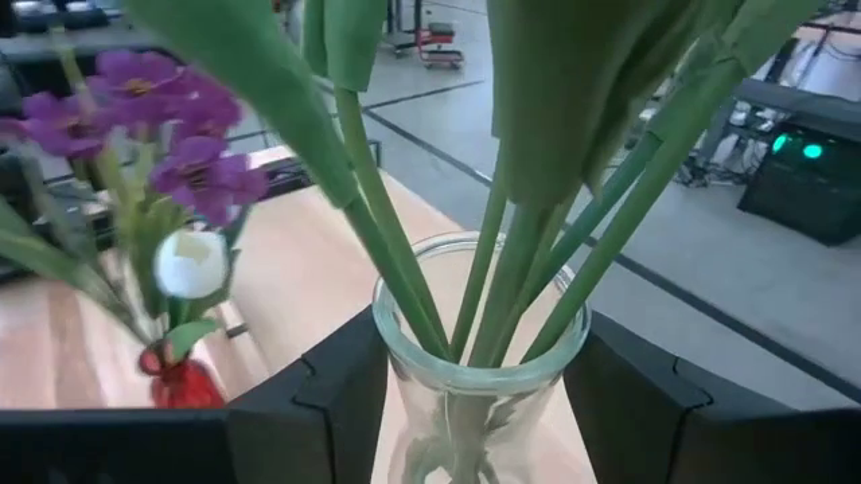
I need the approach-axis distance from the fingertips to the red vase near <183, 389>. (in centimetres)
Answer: 18.4 centimetres along the approach axis.
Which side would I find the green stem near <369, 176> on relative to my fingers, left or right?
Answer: It's left for the green stem near <369, 176>.
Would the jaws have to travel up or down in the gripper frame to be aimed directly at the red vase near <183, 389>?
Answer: You'd move down.
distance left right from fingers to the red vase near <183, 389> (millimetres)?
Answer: Approximately 206 millimetres to the left.
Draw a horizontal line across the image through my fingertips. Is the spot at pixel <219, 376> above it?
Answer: No.
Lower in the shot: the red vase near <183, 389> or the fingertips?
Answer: The red vase near <183, 389> is lower in the shot.
